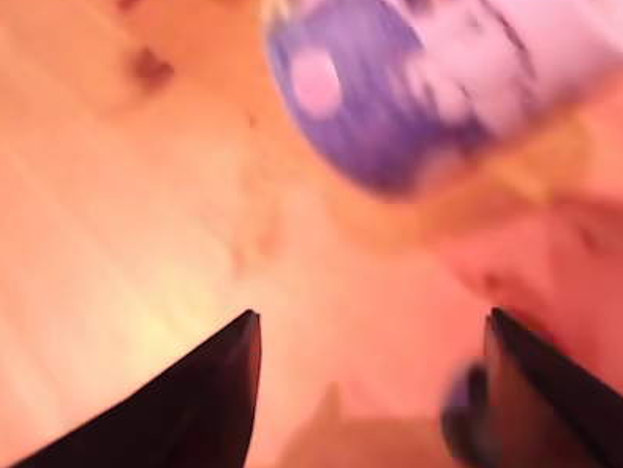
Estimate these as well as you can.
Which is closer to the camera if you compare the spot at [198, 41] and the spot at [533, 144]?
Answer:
The spot at [533, 144]
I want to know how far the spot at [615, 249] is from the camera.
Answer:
260 mm
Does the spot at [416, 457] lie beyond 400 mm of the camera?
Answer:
No
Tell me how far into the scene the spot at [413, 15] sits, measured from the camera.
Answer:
169 mm
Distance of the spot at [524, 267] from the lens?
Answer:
268 mm
